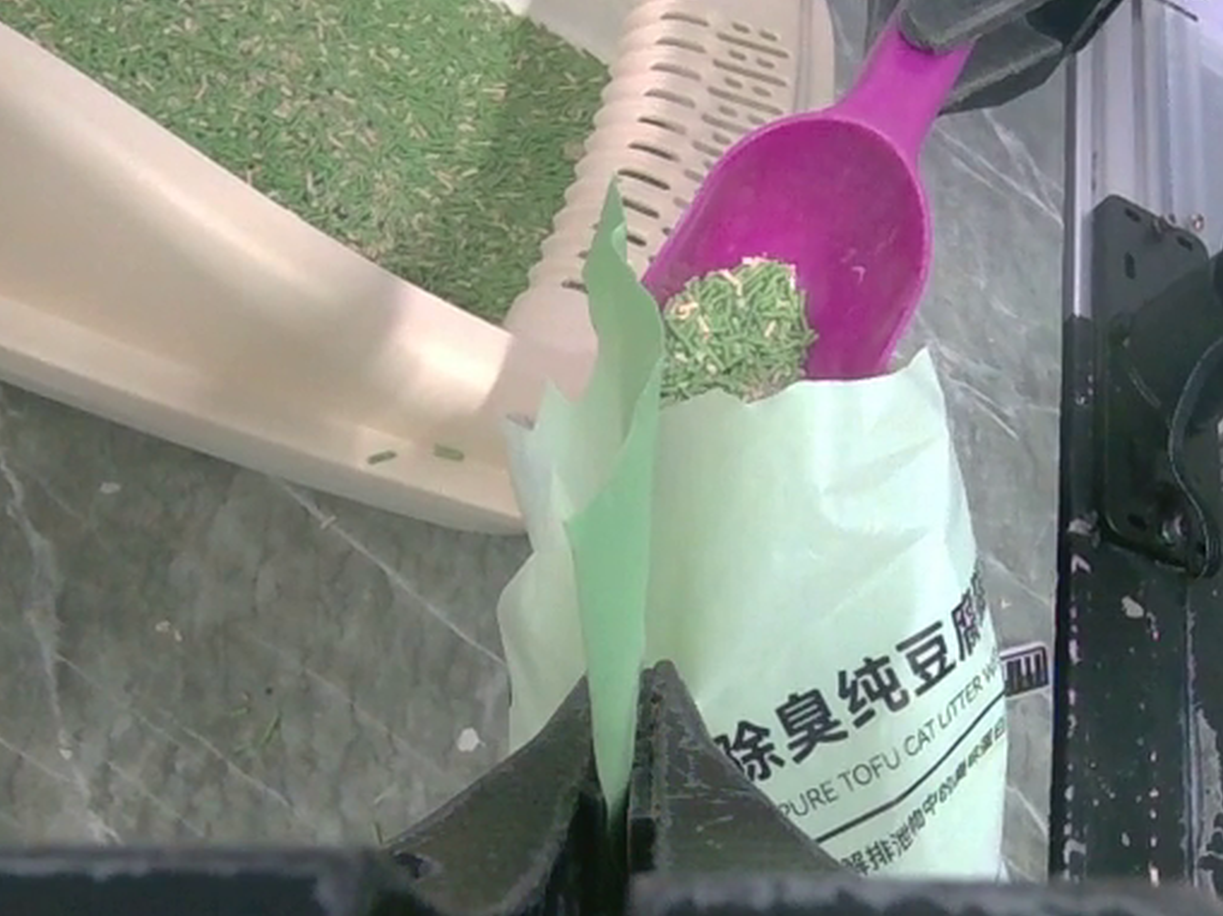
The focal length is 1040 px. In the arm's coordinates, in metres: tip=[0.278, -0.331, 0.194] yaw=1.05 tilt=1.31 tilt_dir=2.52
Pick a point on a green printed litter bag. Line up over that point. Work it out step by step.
Green printed litter bag: at (808, 604)
Where the gripper would land: (438, 842)
Offset right in the picture ≈ 0.041 m
Offset up in the picture ≈ 0.026 m
Picture right, in the arm's axes = (cos(yaw), sin(yaw)) = (cos(1.05), sin(1.05)) = (0.498, 0.867)
Picture up, in the arm's axes = (-sin(yaw), cos(yaw)) = (-0.867, 0.498)
Move = offset right × picture right + offset up × picture up = 0.041 × (0.498, 0.867) + 0.026 × (-0.867, 0.498) = (-0.002, 0.048) m
New position = tip + move = (0.278, -0.331) + (-0.002, 0.048) = (0.276, -0.283) m
Distance to move = √((-0.002)² + 0.048²) = 0.048 m
Already lined up (within 0.02 m)? 0.048 ≥ 0.02, so no
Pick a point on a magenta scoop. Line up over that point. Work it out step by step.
Magenta scoop: at (808, 200)
Where the gripper would land: (438, 842)
Offset right in the picture ≈ 0.053 m
Offset up in the picture ≈ 0.137 m
Picture right, in the arm's axes = (cos(yaw), sin(yaw)) = (cos(1.05), sin(1.05)) = (0.498, 0.867)
Picture up, in the arm's axes = (-sin(yaw), cos(yaw)) = (-0.867, 0.498)
Move = offset right × picture right + offset up × picture up = 0.053 × (0.498, 0.867) + 0.137 × (-0.867, 0.498) = (-0.092, 0.114) m
New position = tip + move = (0.278, -0.331) + (-0.092, 0.114) = (0.186, -0.217) m
Distance to move = √((-0.092)² + 0.114²) = 0.146 m
Already lined up (within 0.02 m)? 0.146 ≥ 0.02, so no
